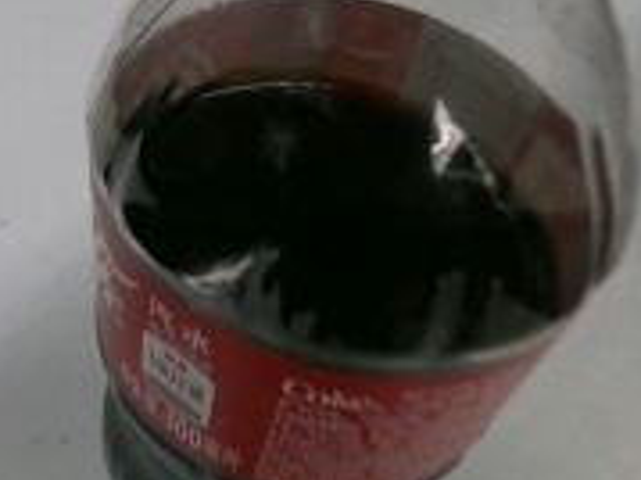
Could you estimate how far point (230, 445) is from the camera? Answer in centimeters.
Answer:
~8.3 centimeters.
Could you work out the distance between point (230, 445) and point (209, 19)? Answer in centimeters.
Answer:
~4.4 centimeters.
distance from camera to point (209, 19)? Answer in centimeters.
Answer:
~7.2 centimeters.
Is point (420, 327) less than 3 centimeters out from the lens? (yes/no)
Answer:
No.
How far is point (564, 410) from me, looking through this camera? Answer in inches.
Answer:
~7.4 inches.
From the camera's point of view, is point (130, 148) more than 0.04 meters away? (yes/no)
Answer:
Yes.
